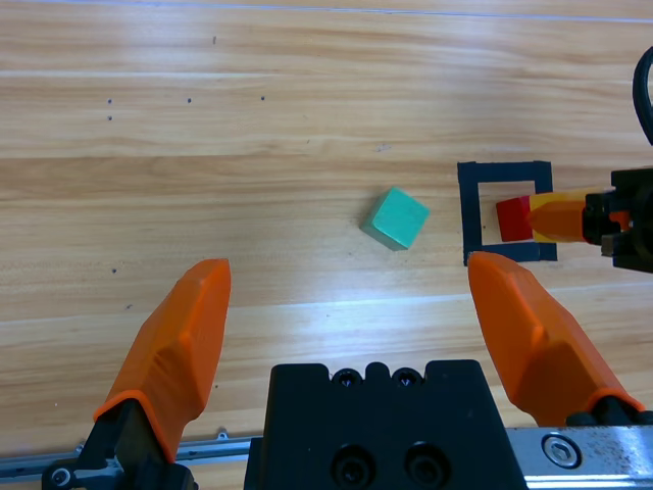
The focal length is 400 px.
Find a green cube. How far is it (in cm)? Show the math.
Location: (396, 218)
Edges: (380, 242), (411, 196)
Size in pixels = sqrt((411 - 380)^2 + (242 - 196)^2) = 55 px
Physical size ≈ 4.9 cm
Depth = focal length * physical size / size in pixels = 400 * 4.9 / 55 = 35.6 cm
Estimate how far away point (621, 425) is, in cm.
7.5
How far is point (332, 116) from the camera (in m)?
0.385
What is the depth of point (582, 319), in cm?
40.7
